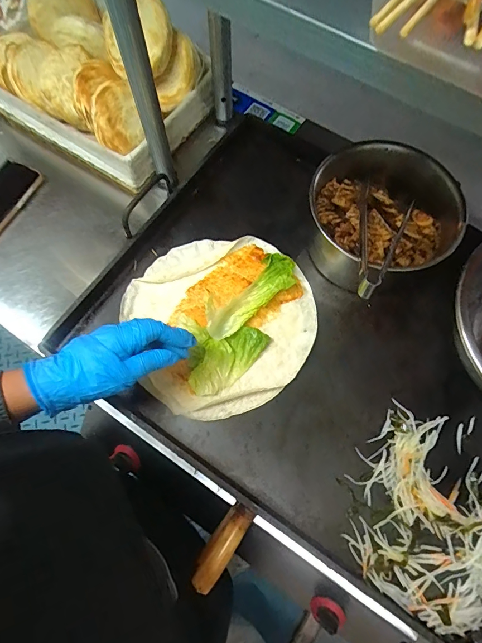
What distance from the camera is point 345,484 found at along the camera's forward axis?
0.446 metres

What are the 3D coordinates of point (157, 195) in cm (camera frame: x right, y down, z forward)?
(-14.3, -21.5, 62.3)

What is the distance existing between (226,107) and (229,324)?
44.5cm

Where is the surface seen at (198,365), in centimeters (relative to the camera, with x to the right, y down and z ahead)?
(-5.6, 5.8, 47.8)

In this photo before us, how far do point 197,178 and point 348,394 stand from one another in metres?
0.419

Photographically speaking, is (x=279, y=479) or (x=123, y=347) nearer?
(x=123, y=347)

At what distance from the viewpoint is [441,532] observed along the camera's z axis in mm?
426

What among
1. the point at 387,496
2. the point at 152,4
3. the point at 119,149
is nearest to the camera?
the point at 387,496

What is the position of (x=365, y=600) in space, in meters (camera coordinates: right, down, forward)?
(0.197, 0.444, 0.584)

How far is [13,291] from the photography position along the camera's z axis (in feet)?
1.943

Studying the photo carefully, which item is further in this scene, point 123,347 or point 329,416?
point 329,416

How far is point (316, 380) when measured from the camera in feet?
1.584

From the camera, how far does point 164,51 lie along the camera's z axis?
63.8cm

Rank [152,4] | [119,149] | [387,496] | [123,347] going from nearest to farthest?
1. [123,347]
2. [387,496]
3. [152,4]
4. [119,149]

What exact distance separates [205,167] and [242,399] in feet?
1.293

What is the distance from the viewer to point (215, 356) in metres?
0.483

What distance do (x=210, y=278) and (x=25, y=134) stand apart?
0.768 metres

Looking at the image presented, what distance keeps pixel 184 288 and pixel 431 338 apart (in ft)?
1.180

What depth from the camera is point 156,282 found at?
1.764 feet

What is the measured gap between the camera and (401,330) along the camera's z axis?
1.726 ft

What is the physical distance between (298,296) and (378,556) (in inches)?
13.02

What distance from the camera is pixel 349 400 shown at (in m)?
0.480

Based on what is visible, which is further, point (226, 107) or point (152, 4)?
point (226, 107)
